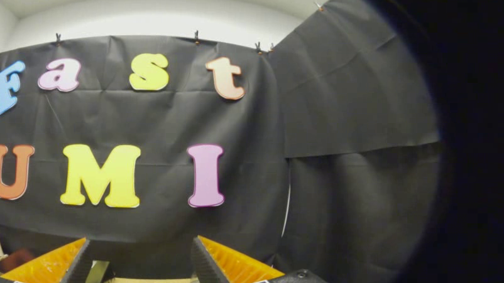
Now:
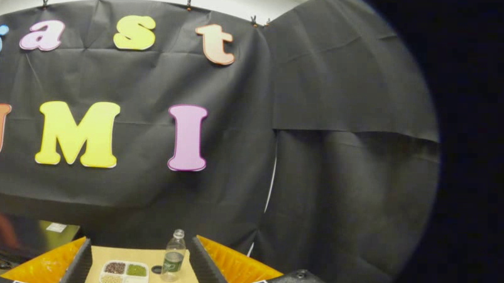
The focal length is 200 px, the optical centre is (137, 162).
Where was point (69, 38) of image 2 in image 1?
[86, 78]
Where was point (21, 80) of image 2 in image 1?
[42, 121]
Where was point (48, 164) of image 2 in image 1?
[73, 205]
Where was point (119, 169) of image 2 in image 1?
[142, 208]
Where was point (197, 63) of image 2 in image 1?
[210, 101]
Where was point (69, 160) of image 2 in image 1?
[94, 201]
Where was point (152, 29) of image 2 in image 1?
[165, 67]
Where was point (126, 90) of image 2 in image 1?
[145, 132]
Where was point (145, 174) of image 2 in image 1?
[167, 211]
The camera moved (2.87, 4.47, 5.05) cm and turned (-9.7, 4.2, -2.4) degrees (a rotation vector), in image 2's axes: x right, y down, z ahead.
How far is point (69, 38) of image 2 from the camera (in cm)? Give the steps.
Same point in image 1: (86, 78)
Lens distortion: too large to triangulate
Estimated depth ≈ 73.5 cm
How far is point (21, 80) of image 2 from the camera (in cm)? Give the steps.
Same point in image 1: (42, 121)
Lens distortion: too large to triangulate
Estimated depth ≈ 73.6 cm
